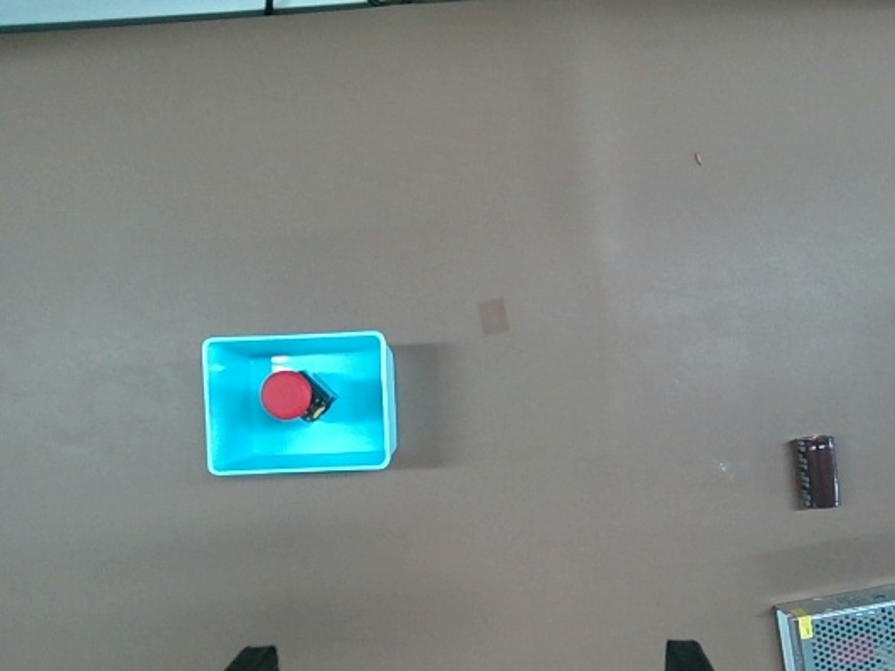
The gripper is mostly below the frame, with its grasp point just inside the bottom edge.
I need to line up with the red button. How far sideways?
A: 0.166 meters to the left
B: 0.166 meters to the right
A
How far ahead, along the approach direction, is the cyan box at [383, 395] from the gripper fingers?
A: 0.117 meters
B: 0.205 meters
C: 0.359 meters
C
Gripper-to-cyan box alignment offset, please.
A: 0.097 meters to the left, then 0.044 meters up
B: 0.097 meters to the right, then 0.044 meters down
C: 0.097 meters to the right, then 0.044 meters up
D: 0.097 meters to the left, then 0.044 meters down
A
Vertical misalignment, gripper frame, to the red button: how much and which way?
A: 0.045 meters up
B: 0.045 meters down
A
